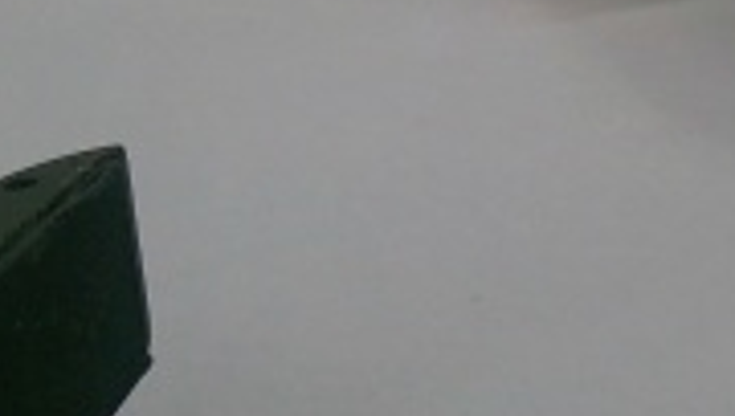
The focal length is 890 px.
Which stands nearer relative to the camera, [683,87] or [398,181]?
[398,181]

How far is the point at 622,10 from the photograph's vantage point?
0.31 metres

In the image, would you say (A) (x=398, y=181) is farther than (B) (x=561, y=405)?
Yes

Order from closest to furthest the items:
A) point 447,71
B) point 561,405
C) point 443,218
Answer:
point 561,405 → point 443,218 → point 447,71

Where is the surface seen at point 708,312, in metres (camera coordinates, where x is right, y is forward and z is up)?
(0.078, 0.196, -0.024)

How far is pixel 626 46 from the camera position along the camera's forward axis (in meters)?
0.29

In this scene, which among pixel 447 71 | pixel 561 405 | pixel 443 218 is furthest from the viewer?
pixel 447 71

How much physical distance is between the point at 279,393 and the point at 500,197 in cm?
8.0

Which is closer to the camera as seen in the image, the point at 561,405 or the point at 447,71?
the point at 561,405

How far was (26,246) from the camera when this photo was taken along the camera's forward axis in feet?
0.25

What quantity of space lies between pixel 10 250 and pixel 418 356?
0.12 meters

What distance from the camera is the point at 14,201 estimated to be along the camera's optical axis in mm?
83

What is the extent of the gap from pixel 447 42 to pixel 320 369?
0.451 feet

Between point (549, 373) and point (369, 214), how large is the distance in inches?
2.34

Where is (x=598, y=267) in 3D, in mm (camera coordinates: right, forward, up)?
(55, 204, -14)

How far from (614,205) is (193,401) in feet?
0.37

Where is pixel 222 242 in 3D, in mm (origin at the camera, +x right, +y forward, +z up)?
(-31, 204, -7)

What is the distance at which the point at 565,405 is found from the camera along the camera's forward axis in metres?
0.17

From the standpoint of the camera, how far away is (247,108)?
0.24m

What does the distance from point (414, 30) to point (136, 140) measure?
0.10 metres

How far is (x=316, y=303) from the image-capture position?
0.628 feet

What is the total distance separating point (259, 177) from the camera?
0.728ft

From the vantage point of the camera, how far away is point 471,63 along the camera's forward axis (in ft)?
0.89
